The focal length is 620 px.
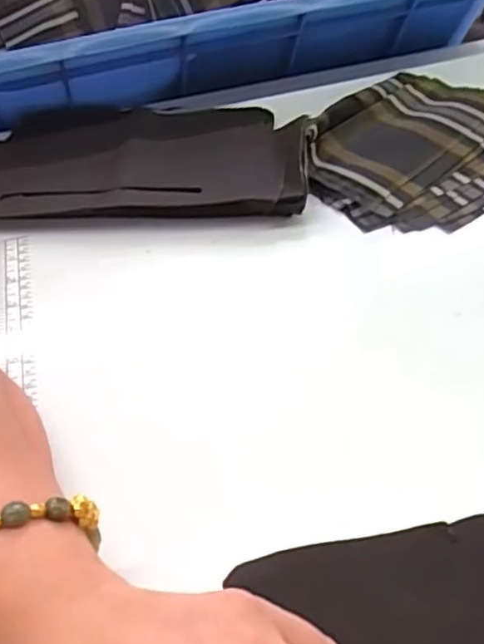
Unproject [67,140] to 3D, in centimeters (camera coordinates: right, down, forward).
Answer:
(-15.6, -16.3, 54.0)

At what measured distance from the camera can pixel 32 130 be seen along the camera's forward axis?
21.83 inches

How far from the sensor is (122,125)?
0.546 metres

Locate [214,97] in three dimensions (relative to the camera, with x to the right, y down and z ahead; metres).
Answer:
(-0.029, -0.223, 0.610)

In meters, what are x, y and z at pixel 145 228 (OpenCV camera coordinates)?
(-0.073, -0.070, 0.461)

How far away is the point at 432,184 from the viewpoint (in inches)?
18.80

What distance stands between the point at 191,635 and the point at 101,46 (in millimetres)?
476

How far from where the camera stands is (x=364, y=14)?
0.594 meters

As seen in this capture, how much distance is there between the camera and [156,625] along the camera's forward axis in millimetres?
211

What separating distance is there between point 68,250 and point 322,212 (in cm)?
19.0

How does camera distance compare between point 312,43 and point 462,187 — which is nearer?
point 462,187

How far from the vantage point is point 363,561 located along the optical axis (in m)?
0.281

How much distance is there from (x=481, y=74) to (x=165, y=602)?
1.910 feet

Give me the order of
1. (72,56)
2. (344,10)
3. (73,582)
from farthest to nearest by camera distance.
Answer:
(344,10) > (72,56) > (73,582)

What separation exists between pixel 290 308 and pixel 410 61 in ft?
1.029

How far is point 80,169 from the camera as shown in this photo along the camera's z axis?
504 millimetres

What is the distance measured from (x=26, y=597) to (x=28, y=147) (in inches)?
16.76

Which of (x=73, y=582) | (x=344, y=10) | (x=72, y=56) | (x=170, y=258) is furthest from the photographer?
(x=344, y=10)

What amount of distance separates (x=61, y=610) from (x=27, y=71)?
0.462 m

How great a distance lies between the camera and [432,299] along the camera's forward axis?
0.481 m

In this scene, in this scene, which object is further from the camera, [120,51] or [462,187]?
[120,51]

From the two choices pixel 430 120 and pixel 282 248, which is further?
pixel 430 120

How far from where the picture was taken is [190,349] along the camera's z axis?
50.9 cm
